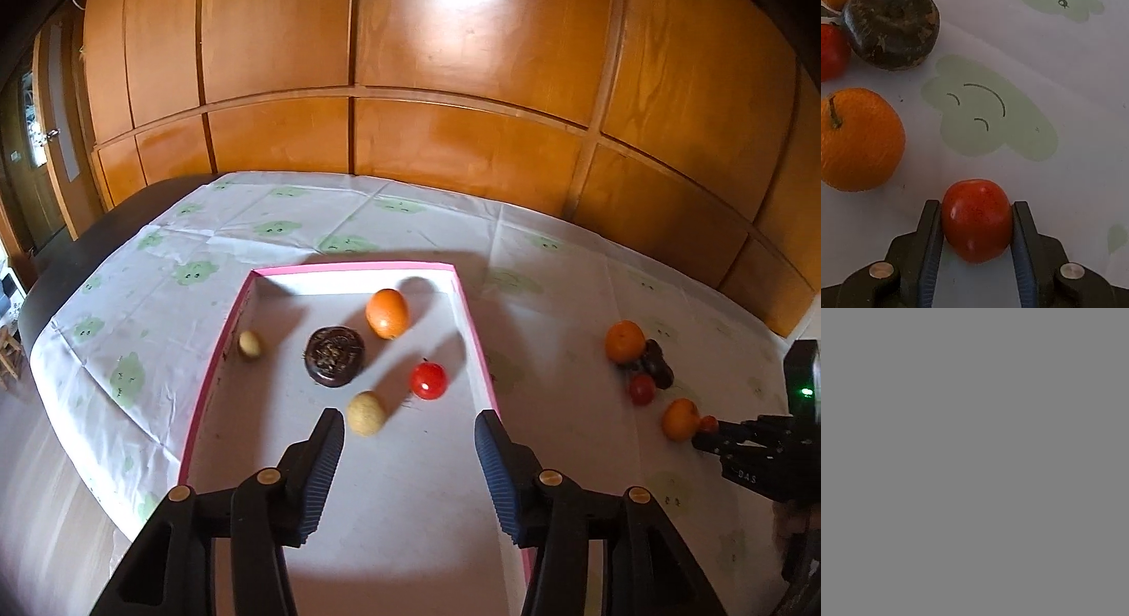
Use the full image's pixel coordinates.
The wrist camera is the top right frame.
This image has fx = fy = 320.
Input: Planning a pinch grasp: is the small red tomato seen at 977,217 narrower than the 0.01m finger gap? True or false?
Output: false
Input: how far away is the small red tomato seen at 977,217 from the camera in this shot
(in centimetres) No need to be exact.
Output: Approximately 10cm.
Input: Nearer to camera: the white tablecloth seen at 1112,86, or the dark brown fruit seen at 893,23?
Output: The dark brown fruit is the nearer one.
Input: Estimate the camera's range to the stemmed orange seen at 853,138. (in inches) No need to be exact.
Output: Somewhere near 4in.
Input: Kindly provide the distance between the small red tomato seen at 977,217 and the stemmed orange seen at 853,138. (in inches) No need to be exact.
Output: Looks like 2in.
